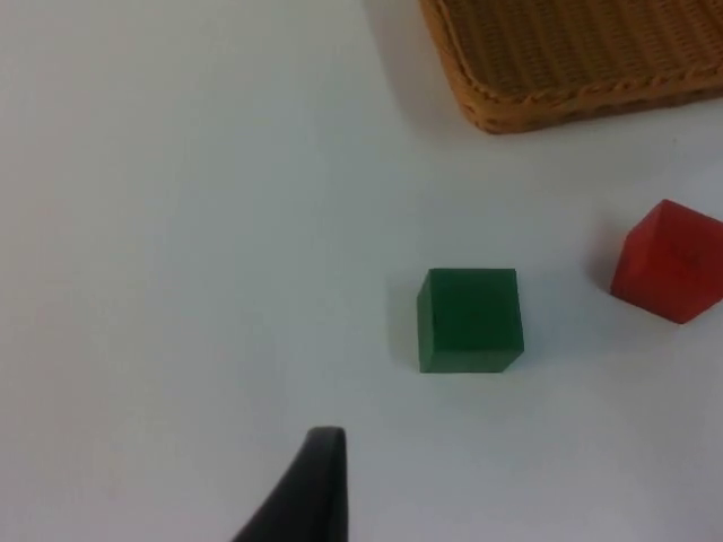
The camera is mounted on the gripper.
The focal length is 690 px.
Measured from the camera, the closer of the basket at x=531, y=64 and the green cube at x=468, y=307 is the green cube.
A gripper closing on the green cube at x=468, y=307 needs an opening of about 6 centimetres.
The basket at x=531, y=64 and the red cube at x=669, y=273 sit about 19 centimetres from each other.
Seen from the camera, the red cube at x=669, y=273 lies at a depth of 40 centimetres.
